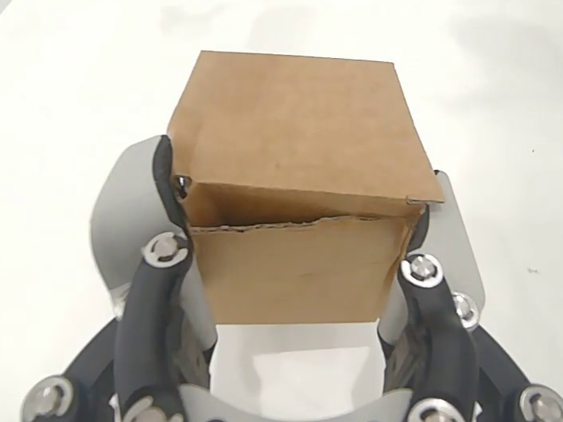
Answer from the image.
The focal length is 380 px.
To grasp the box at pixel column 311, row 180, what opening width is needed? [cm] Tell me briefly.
Around 7 centimetres, I'd say.
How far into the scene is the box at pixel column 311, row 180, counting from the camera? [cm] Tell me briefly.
About 10 centimetres.
